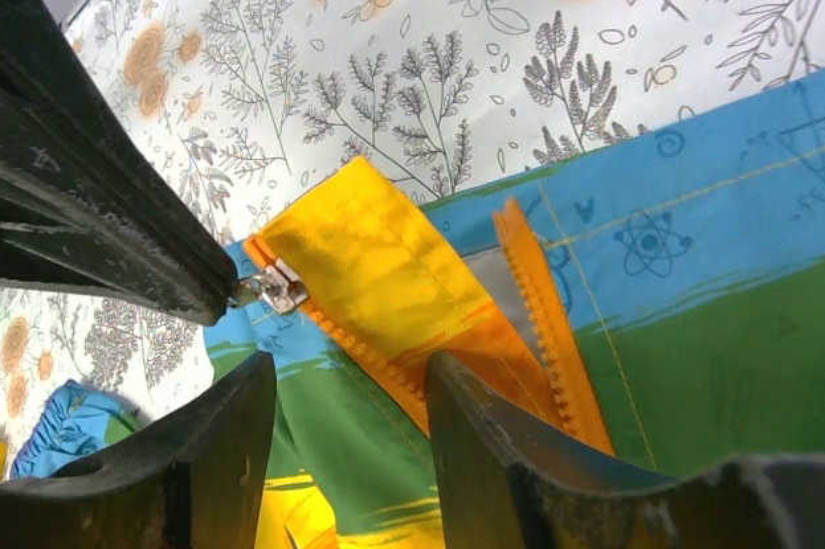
Which half of the picture (right or left) would you mask so that the free zipper tape near (547, 311) stays visible? left
Would a gripper moving from the free zipper tape near (547, 311) to the metal slider near (278, 285) need to go rightward in the frame? no
